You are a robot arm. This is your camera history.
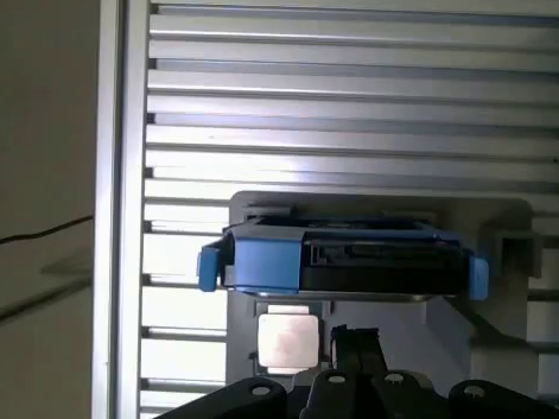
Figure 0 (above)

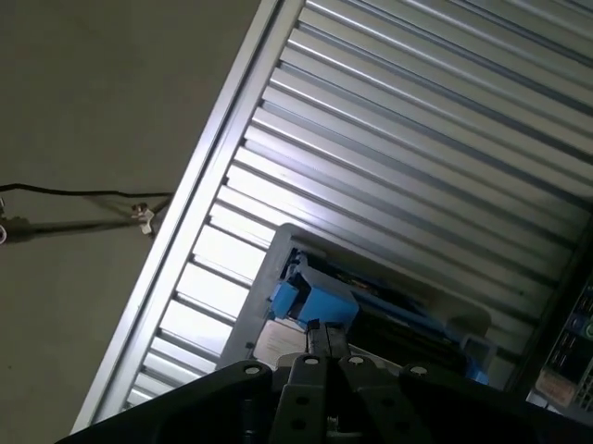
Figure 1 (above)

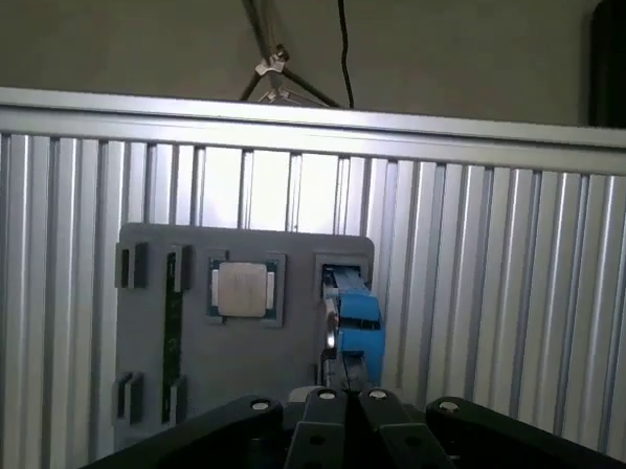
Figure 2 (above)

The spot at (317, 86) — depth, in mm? Roughly 1098 millimeters from the viewpoint.
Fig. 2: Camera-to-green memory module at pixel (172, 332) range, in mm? About 317 millimeters.
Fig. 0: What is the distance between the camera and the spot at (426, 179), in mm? The camera is 331 millimeters from the spot at (426, 179).
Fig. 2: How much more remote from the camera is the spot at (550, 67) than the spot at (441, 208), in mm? Something like 776 millimeters.
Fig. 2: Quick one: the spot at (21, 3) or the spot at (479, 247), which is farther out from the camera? The spot at (21, 3) is the farther one.
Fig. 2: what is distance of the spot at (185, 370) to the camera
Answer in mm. I'd estimate 333 millimeters.
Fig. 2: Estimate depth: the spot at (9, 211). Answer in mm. Its depth is about 336 millimeters.
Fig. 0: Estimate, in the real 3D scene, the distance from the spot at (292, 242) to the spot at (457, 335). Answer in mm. Close to 108 millimeters.
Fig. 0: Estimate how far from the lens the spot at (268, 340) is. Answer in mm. I'd estimate 326 millimeters.
